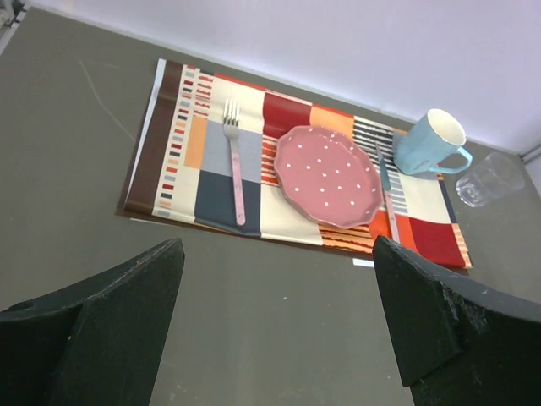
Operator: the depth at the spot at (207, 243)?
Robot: 42.2cm.
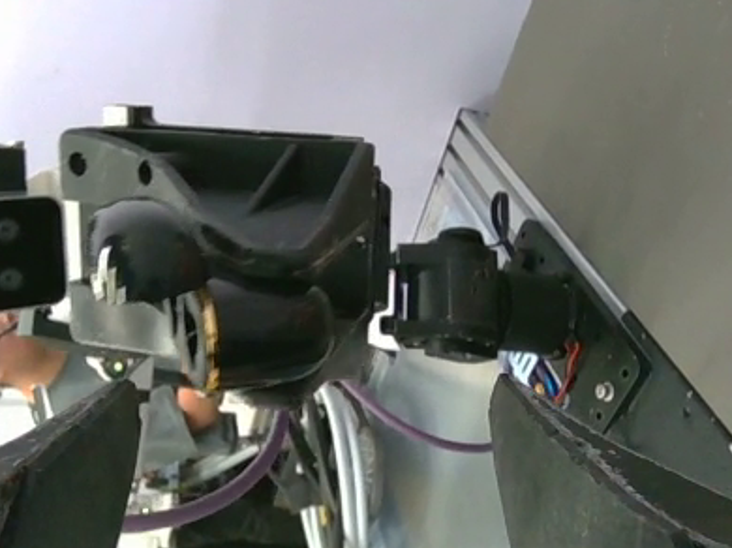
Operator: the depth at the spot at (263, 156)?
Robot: 22.2cm.
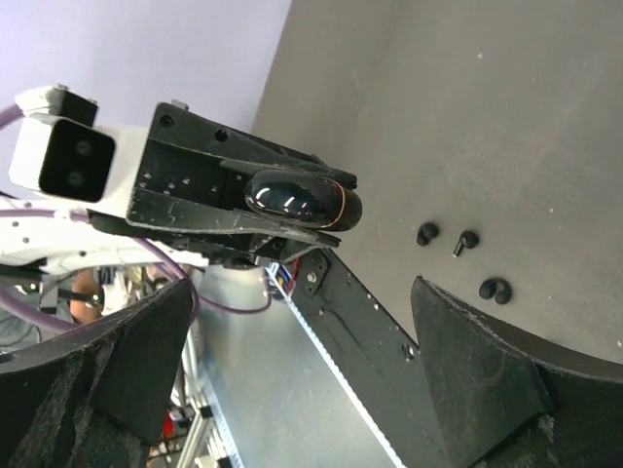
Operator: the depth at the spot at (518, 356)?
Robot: 7.8cm.
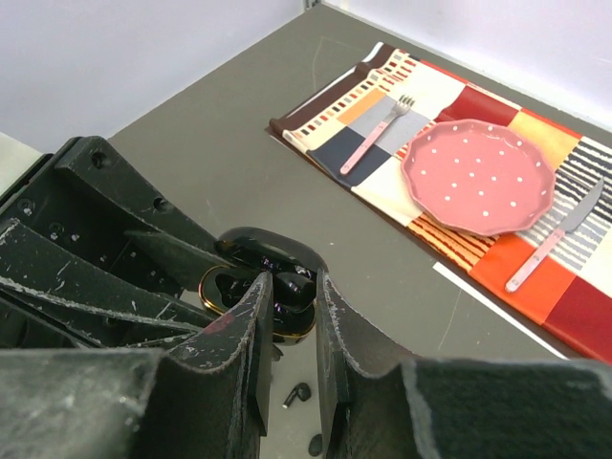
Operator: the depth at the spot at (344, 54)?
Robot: 68.7cm.
